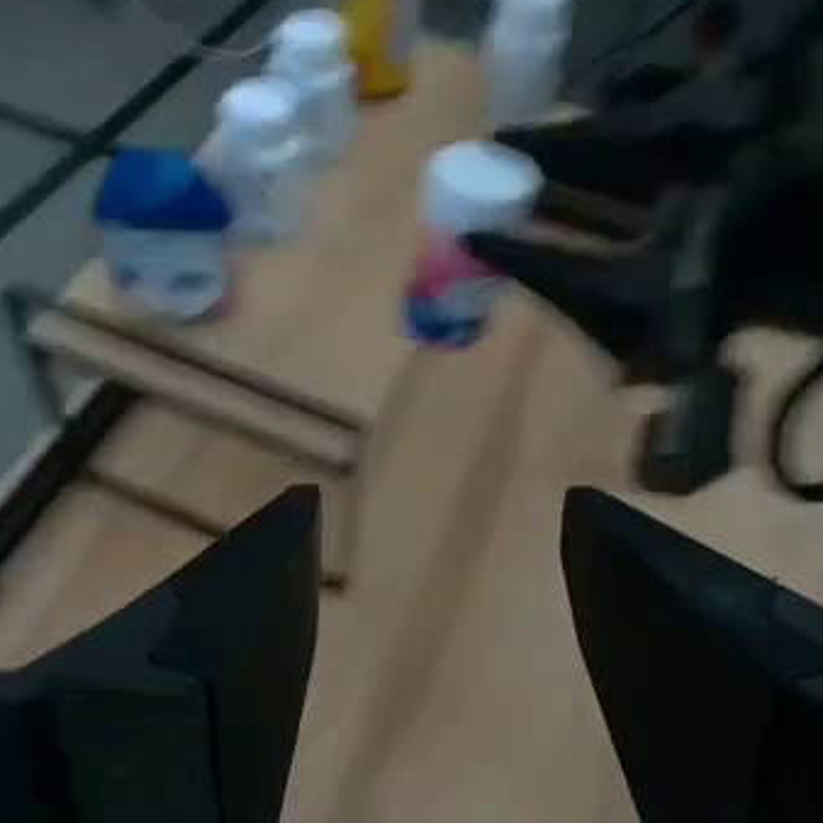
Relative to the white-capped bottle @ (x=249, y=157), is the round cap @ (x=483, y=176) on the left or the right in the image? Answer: right
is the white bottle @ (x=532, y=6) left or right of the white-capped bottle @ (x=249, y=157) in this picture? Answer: right
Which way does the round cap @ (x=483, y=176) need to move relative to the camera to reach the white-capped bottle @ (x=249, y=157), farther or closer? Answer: farther
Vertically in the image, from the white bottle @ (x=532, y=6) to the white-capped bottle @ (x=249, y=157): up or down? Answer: down
